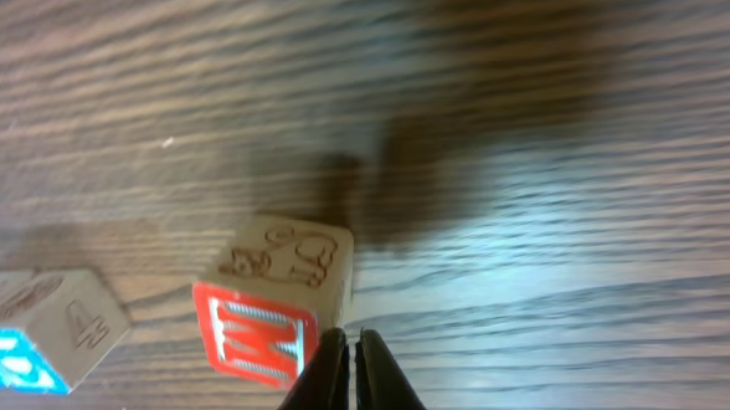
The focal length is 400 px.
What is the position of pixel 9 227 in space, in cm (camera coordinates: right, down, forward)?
(-13.1, 0.8, 14.2)

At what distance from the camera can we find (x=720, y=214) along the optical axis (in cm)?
8.6

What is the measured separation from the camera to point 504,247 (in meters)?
0.10

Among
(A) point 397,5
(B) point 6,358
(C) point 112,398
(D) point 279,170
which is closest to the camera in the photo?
(A) point 397,5

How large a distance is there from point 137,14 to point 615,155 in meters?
0.11

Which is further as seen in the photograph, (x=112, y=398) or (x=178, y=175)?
(x=112, y=398)

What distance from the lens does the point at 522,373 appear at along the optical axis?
0.12 meters

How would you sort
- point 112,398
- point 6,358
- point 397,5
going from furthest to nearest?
point 112,398, point 6,358, point 397,5

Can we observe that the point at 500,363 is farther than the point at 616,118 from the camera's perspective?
Yes

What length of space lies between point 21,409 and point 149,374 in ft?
0.41

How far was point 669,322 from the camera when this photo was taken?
0.333 ft

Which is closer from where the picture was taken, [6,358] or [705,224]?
[705,224]

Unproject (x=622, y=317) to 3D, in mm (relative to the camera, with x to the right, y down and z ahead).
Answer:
(65, 28, 104)

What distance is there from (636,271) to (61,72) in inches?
6.04

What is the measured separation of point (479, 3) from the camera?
7.6cm

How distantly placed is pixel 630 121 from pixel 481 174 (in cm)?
3.0

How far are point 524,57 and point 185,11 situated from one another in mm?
73

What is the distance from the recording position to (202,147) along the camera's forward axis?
0.346 feet

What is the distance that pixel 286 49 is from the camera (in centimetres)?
8.8

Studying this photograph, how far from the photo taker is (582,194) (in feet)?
0.30

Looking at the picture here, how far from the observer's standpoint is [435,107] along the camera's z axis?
87mm

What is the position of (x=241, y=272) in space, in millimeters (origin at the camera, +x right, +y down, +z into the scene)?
(-29, 16, 92)

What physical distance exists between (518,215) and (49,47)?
0.13 meters
